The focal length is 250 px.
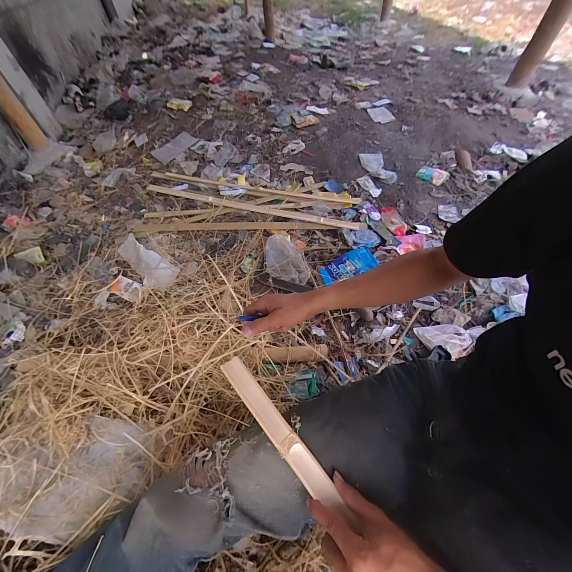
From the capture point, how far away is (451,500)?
0.992 feet

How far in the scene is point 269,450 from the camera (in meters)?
0.384

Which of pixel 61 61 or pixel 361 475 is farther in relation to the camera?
pixel 61 61

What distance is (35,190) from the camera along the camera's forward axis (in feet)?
3.676

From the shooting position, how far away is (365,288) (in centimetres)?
45.0

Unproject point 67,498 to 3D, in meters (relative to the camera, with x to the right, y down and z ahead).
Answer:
(-0.403, 0.391, 0.469)

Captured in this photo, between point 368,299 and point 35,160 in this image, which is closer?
point 368,299

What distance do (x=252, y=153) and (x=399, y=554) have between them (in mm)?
1384

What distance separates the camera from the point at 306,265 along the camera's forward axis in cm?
86.9

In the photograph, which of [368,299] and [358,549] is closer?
[358,549]

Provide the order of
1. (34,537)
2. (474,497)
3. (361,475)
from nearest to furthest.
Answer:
(474,497)
(361,475)
(34,537)

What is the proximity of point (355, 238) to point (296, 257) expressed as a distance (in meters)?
0.248

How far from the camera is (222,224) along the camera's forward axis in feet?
3.254

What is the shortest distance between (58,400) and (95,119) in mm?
1626

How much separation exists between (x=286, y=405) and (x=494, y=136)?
1.618 m

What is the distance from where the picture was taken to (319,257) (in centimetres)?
91.3

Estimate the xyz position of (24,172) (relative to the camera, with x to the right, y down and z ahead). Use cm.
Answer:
(-121.3, -52.6, 118.0)

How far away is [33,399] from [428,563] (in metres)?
0.725

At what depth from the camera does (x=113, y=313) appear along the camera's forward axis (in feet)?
2.458

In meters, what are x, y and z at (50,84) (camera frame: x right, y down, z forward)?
(-1.311, -1.124, 1.420)

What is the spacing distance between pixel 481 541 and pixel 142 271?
0.968 m

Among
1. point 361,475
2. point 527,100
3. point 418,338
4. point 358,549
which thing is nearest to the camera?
point 358,549

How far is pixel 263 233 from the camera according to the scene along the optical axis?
3.218 ft
